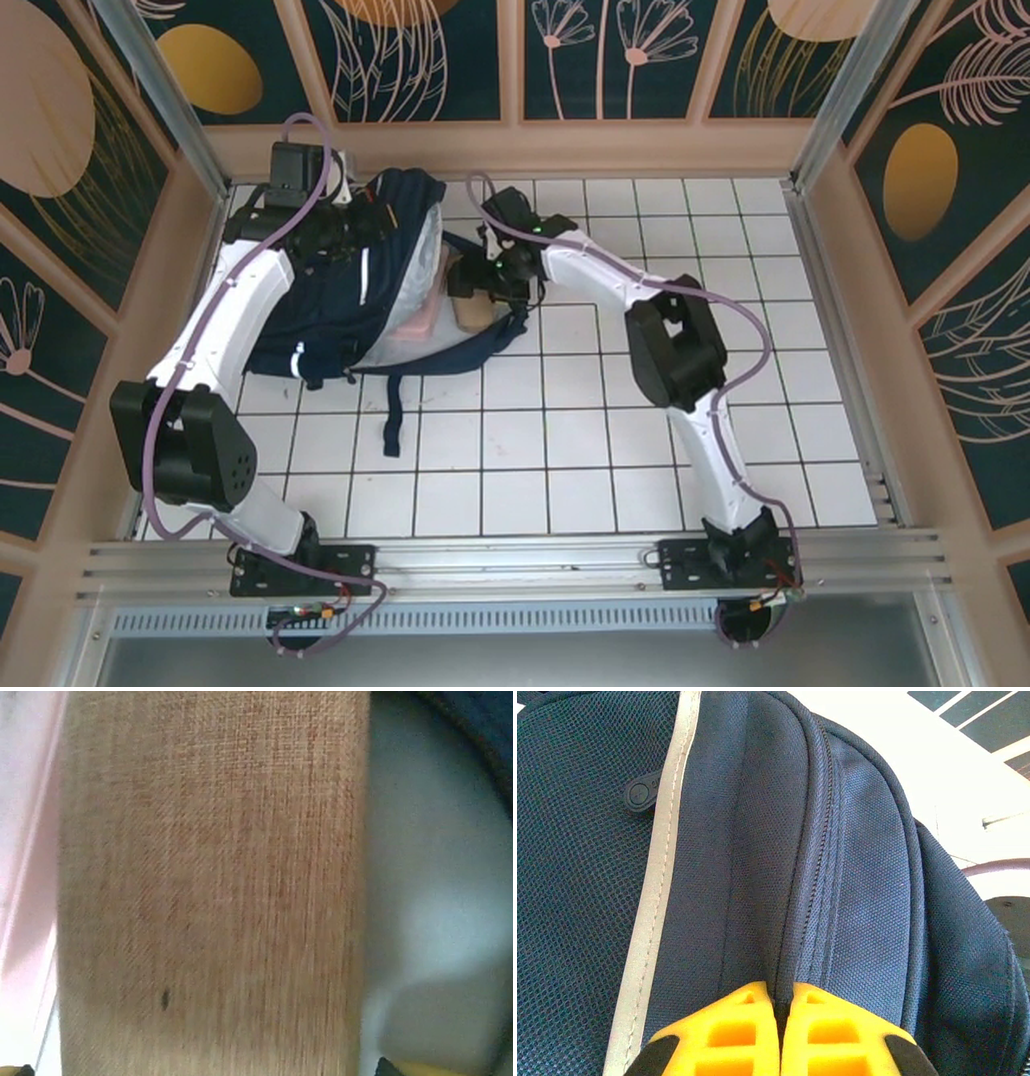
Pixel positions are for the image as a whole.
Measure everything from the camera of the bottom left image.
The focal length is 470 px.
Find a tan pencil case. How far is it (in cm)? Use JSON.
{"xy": [212, 864], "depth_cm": 8.2}
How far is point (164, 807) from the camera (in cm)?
8.4
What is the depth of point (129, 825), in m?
0.09
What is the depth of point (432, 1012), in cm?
10.0
